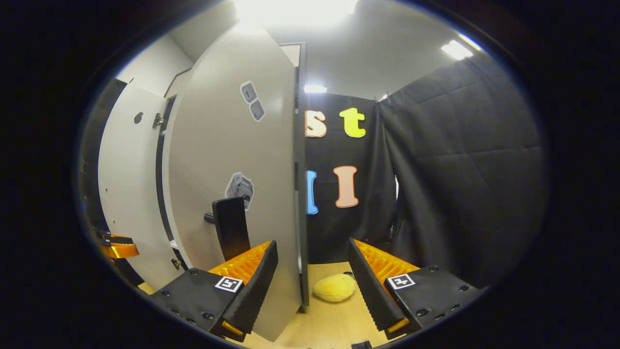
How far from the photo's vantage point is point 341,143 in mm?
1030

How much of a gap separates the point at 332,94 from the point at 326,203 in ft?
3.173

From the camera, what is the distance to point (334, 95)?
108.7 centimetres

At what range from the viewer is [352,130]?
3.515ft

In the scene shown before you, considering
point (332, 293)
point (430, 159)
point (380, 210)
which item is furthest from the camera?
point (380, 210)

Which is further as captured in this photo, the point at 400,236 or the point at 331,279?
the point at 400,236

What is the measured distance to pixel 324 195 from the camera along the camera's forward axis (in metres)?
0.955

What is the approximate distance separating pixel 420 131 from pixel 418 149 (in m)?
0.126

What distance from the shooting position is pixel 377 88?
110.4 centimetres

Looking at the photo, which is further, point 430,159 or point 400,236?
point 400,236

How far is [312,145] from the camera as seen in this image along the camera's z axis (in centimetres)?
96.1

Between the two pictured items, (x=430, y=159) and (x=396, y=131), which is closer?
(x=430, y=159)

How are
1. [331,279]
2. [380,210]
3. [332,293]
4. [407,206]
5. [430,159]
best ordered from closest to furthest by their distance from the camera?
[332,293] → [331,279] → [430,159] → [407,206] → [380,210]

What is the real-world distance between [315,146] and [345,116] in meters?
0.400

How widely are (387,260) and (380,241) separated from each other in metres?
1.032

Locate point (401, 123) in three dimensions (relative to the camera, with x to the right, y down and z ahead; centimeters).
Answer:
(63.1, -42.8, 88.1)

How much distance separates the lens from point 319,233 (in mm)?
934

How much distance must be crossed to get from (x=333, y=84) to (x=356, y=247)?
1402 mm

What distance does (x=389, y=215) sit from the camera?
93.2 centimetres

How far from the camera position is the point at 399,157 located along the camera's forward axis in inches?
36.20

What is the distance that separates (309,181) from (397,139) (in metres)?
0.702

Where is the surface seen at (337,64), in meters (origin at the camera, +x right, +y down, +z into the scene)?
(0.247, -1.188, 1.037)

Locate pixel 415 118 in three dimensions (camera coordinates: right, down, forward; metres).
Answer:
(0.657, -0.424, 0.738)
